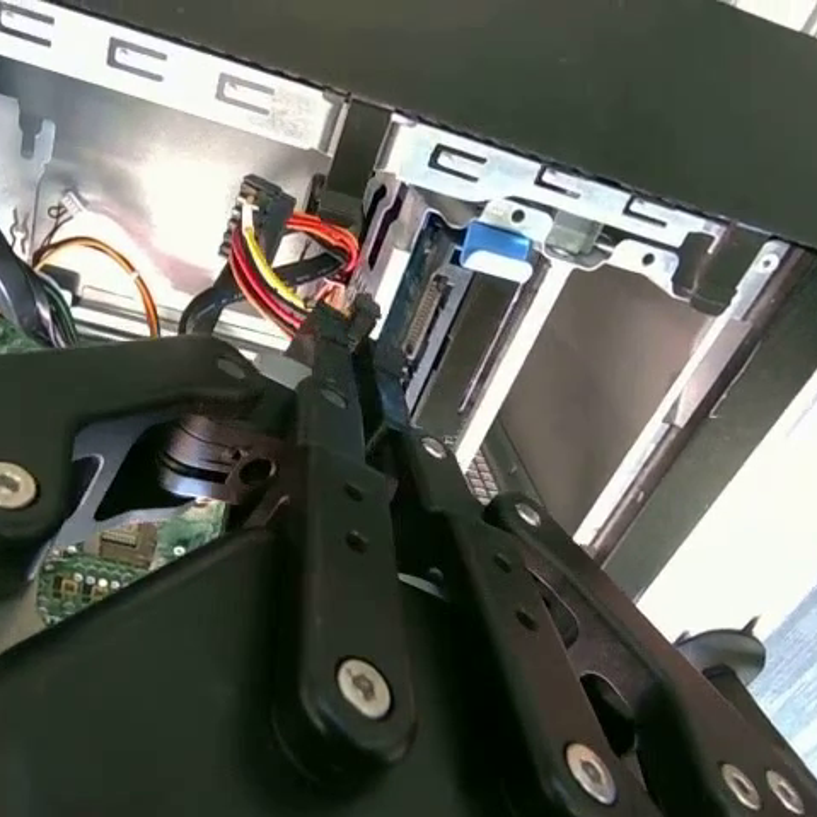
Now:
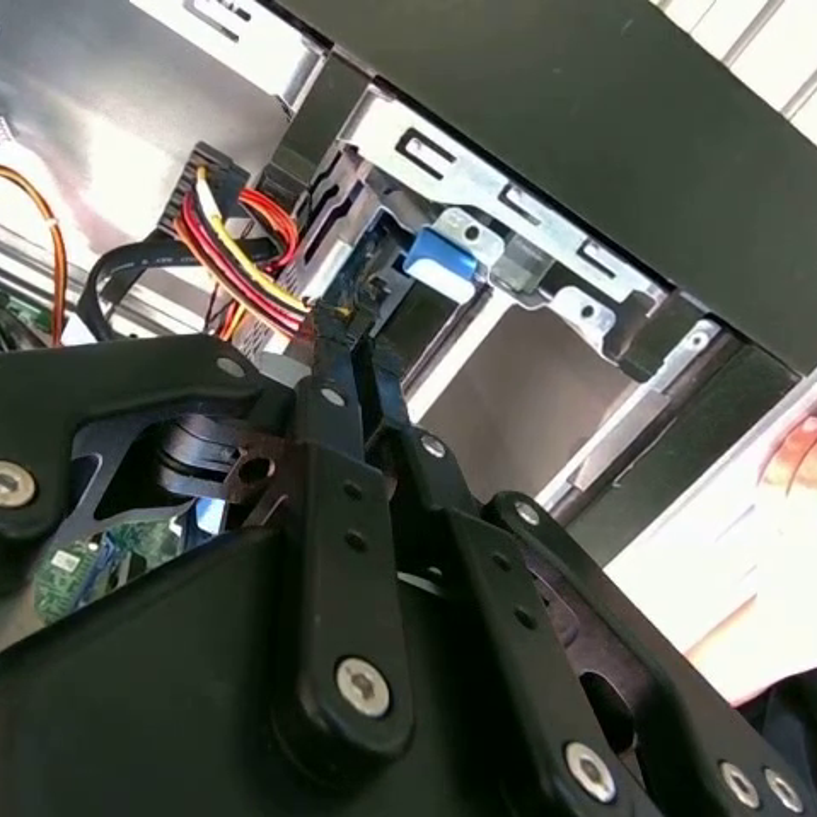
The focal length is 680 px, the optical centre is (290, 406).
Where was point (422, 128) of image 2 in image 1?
[448, 142]
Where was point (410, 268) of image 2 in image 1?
[466, 261]
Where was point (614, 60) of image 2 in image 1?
[617, 34]
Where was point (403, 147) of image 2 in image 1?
[435, 162]
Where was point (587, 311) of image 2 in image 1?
[648, 258]
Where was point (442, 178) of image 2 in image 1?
[477, 179]
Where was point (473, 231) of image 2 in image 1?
[518, 214]
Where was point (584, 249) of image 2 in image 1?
[630, 208]
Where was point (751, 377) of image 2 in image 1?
out of view
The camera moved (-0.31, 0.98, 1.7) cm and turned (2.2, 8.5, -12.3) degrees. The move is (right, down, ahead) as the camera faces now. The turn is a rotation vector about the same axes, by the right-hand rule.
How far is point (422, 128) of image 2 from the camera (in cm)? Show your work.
In image 1: (448, 142)
Lens distortion: small
With the camera's turn undone = (448, 142) rotated by (-2.2, -8.5, 12.3) degrees = (391, 206)
Shift in y = 206 - 128 = 78 px
Pixels from centre = 206 - 406 = -200 px
Depth = (focal length * move down - pixels from centre * move ahead) / shift = (680 * 0.98 - (-200) * 1.7) / 78 = (666.4 - (-340)) / 78 = 1006.4 / 78 = 12.9 cm
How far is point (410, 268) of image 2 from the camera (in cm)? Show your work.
In image 1: (466, 261)
Lens distortion: small
With the camera's turn undone = (466, 261) rotated by (-2.2, -8.5, 12.3) degrees = (384, 320)
Shift in y = 320 - 268 = 52 px
Pixels from centre = 320 - 406 = -86 px
Depth = (focal length * move down - pixels from centre * move ahead) / shift = (680 * 0.98 - (-86) * 1.7) / 52 = (666.4 - (-146.2)) / 52 = 812.6 / 52 = 15.6 cm
